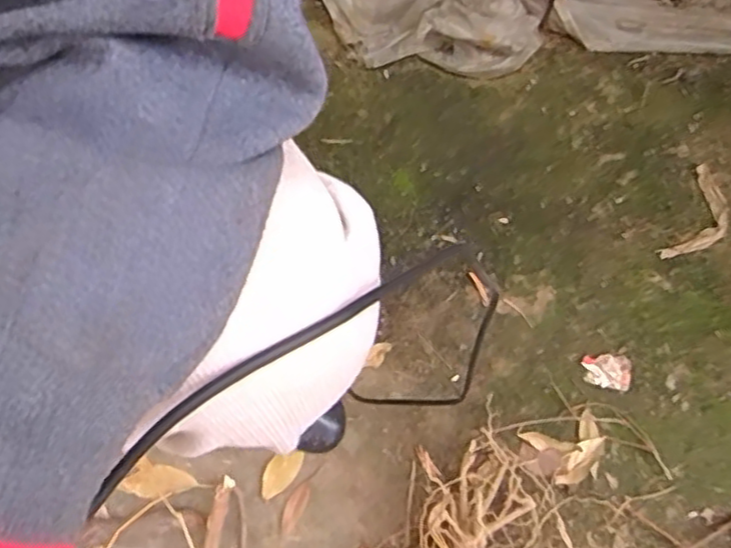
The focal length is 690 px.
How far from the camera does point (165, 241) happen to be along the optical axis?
0.16 meters

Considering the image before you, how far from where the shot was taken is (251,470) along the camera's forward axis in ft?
2.17

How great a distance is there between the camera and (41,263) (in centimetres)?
14.5

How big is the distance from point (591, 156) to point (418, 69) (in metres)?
0.22

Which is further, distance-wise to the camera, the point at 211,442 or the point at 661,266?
the point at 661,266

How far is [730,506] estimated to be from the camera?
661 mm

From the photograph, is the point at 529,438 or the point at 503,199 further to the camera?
the point at 503,199

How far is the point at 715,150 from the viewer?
760mm

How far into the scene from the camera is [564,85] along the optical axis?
778mm

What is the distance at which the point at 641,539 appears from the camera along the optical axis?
649mm

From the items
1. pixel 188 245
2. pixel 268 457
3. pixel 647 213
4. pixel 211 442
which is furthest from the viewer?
pixel 647 213

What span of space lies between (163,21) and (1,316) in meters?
0.08

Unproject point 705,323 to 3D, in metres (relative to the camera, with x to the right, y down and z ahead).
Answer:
(0.352, 0.051, 0.709)

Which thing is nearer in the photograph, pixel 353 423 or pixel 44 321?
pixel 44 321

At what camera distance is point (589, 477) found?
0.67 metres

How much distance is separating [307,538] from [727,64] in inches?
27.36

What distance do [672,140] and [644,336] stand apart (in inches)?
8.96

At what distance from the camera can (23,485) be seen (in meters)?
0.16

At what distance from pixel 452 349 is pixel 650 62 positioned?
0.40 m

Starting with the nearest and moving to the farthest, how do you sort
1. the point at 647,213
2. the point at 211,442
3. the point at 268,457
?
the point at 211,442 → the point at 268,457 → the point at 647,213

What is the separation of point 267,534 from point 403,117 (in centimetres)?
47.2

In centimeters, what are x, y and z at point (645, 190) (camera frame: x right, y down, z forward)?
(30.7, -9.2, 75.3)

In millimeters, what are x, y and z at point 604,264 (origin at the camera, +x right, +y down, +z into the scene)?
(253, -10, 728)
